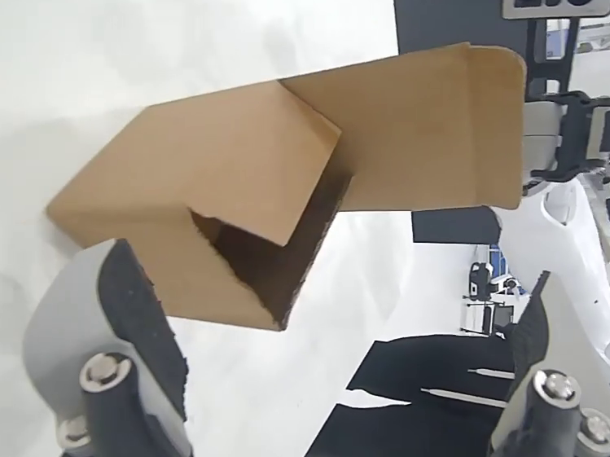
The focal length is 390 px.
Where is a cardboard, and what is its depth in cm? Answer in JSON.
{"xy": [226, 189], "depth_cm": 13.8}
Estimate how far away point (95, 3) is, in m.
0.177
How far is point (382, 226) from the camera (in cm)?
53.7
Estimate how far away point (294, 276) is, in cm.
16.8
